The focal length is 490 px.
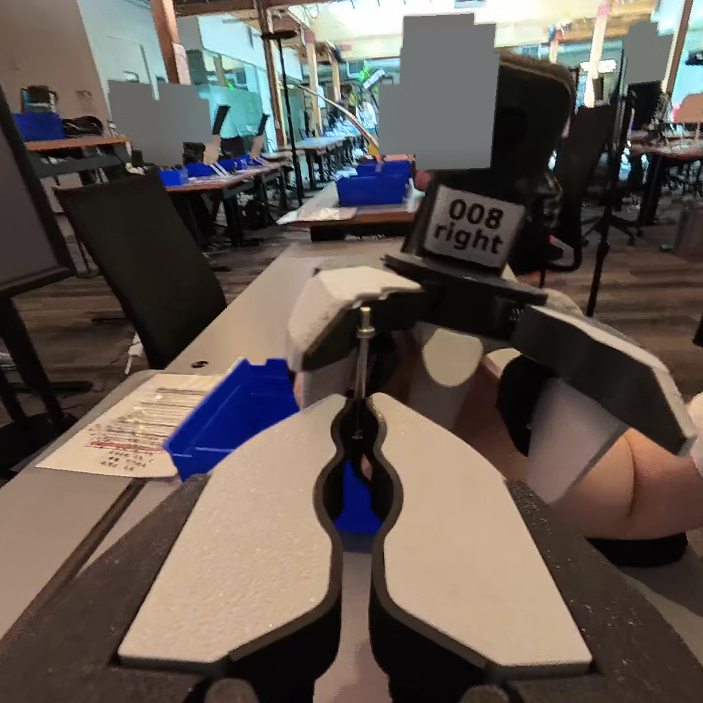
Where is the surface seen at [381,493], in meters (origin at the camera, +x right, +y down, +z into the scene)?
(0.007, 0.031, 0.099)

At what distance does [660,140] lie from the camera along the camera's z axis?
455.2 cm

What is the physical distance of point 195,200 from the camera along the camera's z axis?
5.06 meters

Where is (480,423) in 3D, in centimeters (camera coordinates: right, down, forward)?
(6.5, 3.9, 24.2)

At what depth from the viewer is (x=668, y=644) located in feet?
0.20

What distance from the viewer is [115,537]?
490 mm

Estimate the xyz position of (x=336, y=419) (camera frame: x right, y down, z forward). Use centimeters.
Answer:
(-0.3, 1.7, 11.3)

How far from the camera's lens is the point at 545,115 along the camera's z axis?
206mm

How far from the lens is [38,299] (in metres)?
4.17

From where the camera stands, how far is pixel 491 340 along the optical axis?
7.97 inches

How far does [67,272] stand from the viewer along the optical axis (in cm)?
96.7

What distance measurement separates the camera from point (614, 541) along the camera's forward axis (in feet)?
1.35
